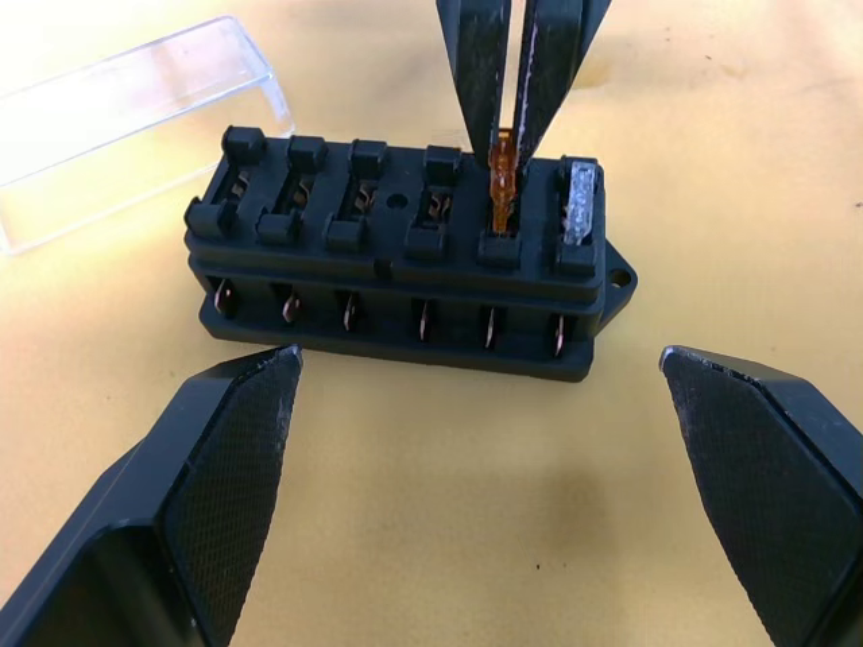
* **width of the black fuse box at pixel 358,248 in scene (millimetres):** 49
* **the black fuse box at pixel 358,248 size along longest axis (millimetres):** 105
